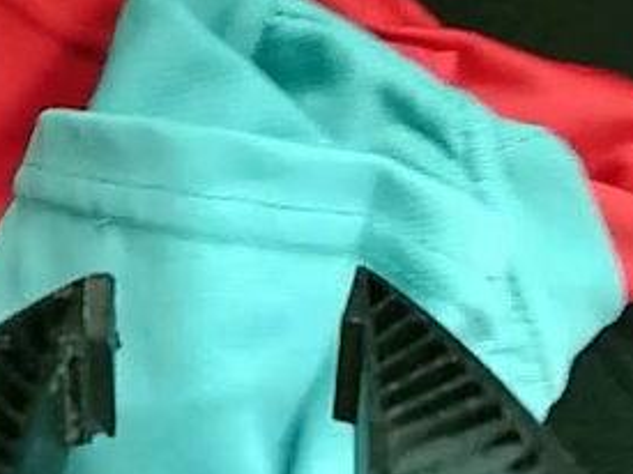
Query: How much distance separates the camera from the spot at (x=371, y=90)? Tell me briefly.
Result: Depth: 8.3 in.
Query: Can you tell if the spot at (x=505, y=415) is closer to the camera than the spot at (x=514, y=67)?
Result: Yes
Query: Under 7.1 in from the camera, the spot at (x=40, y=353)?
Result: Yes
